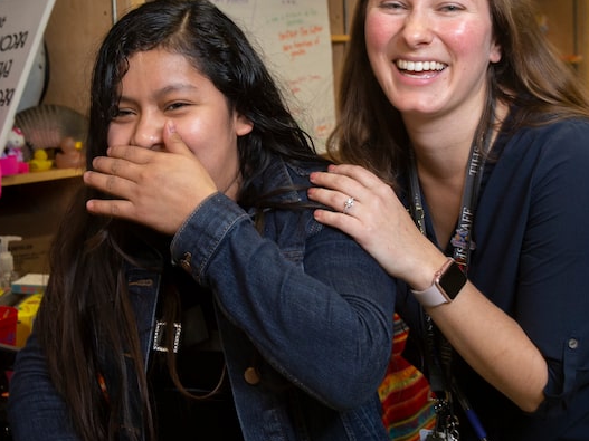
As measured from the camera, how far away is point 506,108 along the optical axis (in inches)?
57.5

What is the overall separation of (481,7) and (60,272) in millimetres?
763

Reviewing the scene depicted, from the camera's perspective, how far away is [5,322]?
152cm

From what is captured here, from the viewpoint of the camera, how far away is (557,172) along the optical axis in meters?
1.29

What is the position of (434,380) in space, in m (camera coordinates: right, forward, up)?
(0.24, 1.48, -0.27)

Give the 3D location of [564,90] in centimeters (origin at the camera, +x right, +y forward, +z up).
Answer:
(45, 144, 21)

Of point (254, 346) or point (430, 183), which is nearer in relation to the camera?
point (254, 346)

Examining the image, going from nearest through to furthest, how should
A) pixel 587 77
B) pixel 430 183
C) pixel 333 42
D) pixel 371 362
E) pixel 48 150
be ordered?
1. pixel 371 362
2. pixel 430 183
3. pixel 48 150
4. pixel 333 42
5. pixel 587 77

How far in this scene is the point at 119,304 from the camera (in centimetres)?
122

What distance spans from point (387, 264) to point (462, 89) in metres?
0.36

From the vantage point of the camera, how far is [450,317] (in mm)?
1246

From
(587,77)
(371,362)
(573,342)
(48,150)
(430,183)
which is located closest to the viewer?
(371,362)

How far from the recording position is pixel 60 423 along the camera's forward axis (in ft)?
3.93

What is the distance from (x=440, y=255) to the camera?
1260mm

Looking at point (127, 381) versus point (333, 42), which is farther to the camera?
point (333, 42)

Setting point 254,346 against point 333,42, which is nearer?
point 254,346

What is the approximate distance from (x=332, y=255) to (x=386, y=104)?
0.50 metres

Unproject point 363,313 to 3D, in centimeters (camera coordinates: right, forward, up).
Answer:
(8, 107, -11)

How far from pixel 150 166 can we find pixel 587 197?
643 mm

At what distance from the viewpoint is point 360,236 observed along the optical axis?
3.84 feet

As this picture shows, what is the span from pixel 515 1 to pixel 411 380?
85 cm

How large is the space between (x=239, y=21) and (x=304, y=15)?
1.09 feet

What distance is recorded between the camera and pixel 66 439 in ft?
3.89
